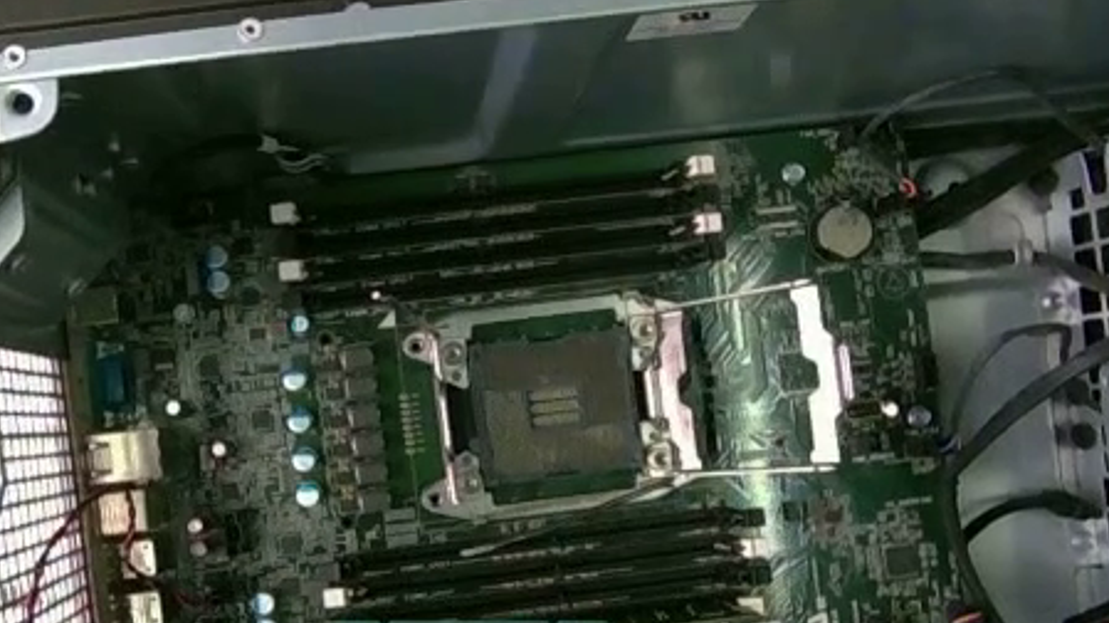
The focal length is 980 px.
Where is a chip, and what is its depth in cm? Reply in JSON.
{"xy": [554, 401], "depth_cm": 35.3}
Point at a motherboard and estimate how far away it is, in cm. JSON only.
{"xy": [621, 389], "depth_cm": 35.2}
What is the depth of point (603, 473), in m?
0.35
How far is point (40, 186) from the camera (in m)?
0.23
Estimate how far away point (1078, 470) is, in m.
0.37
